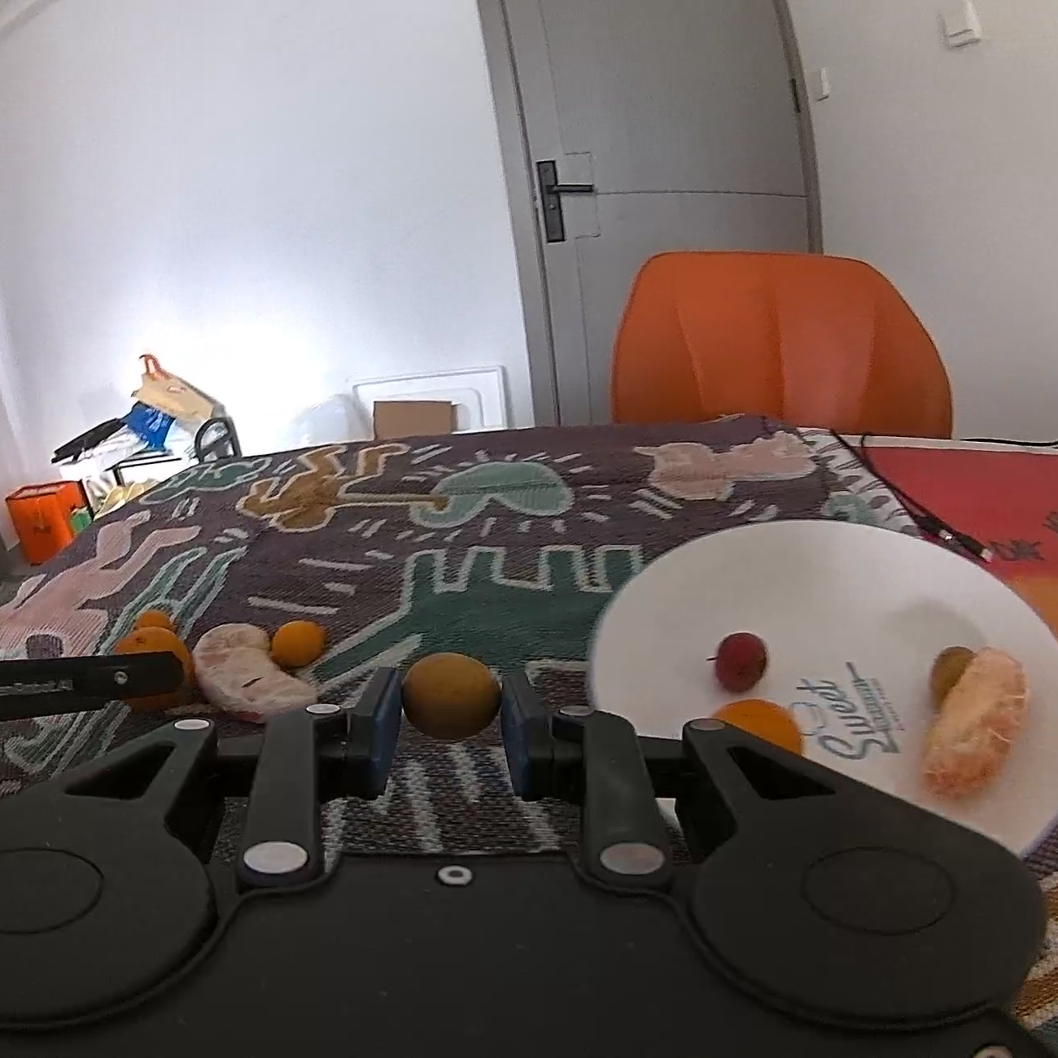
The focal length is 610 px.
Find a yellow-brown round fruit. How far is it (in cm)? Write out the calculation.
Pixel: (449, 692)
Opposite edges: (451, 653), (451, 740)
Apparent size = 740 - 653 = 87 px
True size ≈ 1.9 cm
Distance from the camera = focal length × true size / apparent size = 610 × 1.9 / 87 = 13.3 cm
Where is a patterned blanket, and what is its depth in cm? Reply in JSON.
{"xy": [495, 548], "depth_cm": 37.2}
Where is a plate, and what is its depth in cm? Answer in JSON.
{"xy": [852, 608], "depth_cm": 24.3}
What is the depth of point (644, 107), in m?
1.29
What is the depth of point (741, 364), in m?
0.71
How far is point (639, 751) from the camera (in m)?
0.08
